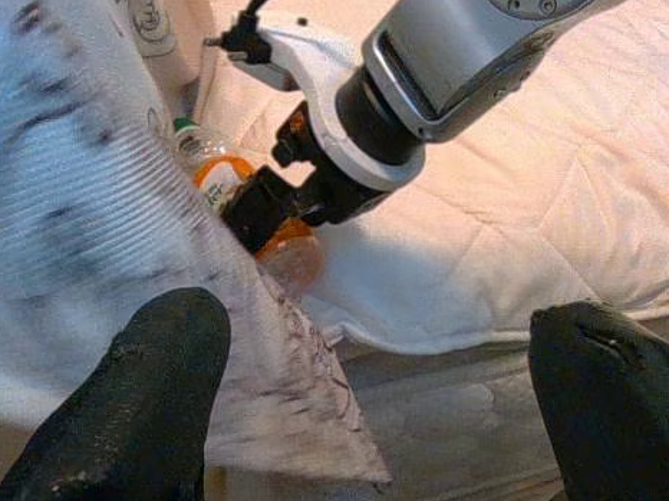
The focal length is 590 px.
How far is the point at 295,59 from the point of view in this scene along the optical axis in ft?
0.833

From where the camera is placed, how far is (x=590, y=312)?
0.088m

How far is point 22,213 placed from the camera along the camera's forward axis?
121 millimetres

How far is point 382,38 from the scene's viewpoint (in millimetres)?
226

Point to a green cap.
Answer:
(181,125)

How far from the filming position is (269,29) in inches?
10.26

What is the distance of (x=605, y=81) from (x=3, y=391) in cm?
52.9

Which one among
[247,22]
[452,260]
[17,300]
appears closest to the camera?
[17,300]

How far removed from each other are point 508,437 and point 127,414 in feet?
1.546

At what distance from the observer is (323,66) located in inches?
9.85

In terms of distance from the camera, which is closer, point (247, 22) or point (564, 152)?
point (247, 22)

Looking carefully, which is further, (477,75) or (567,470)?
(477,75)

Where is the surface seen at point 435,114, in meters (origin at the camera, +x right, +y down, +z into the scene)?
(0.038, -0.051, 0.224)

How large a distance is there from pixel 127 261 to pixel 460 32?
5.47 inches

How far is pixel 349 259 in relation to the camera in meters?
0.374

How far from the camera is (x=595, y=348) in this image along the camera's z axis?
0.081 meters

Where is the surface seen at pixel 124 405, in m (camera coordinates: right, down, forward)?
(-0.024, 0.018, 0.066)

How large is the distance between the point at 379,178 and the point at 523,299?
0.195 metres
